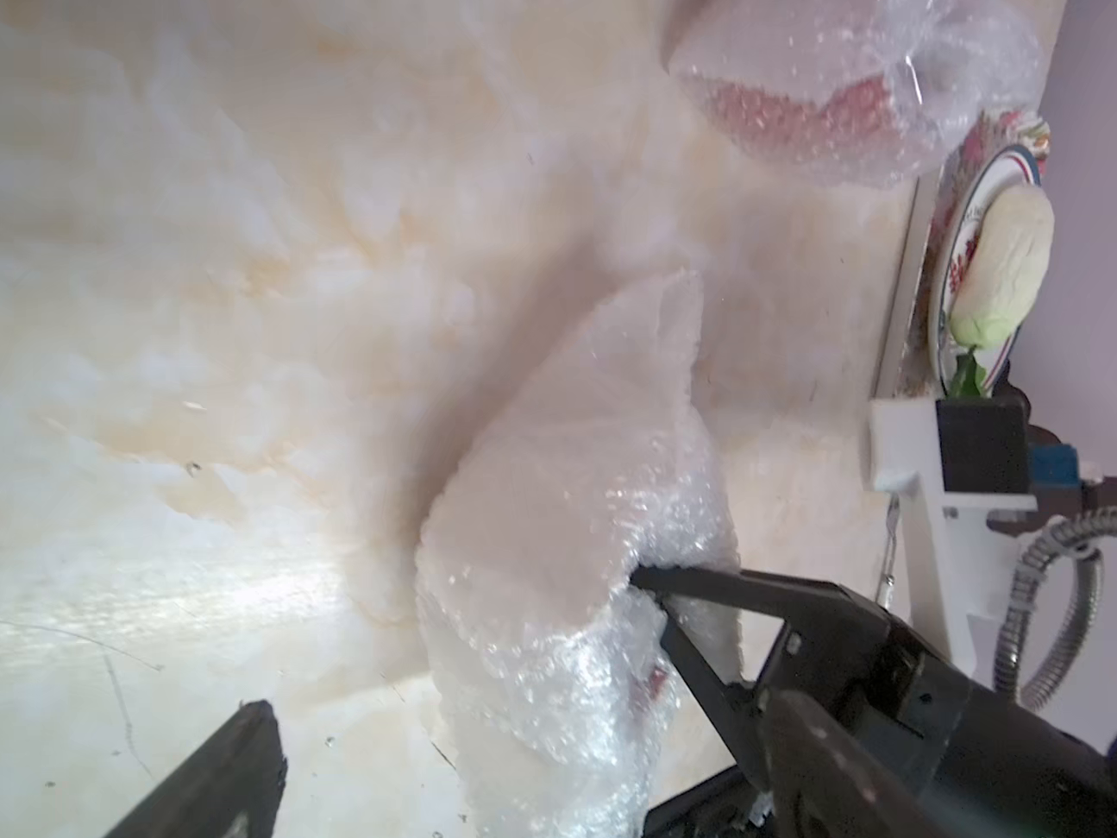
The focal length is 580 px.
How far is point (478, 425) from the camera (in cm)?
24.8
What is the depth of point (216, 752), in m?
0.080
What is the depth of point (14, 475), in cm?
16.3
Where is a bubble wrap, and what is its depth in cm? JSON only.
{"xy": [847, 53], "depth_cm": 20.7}
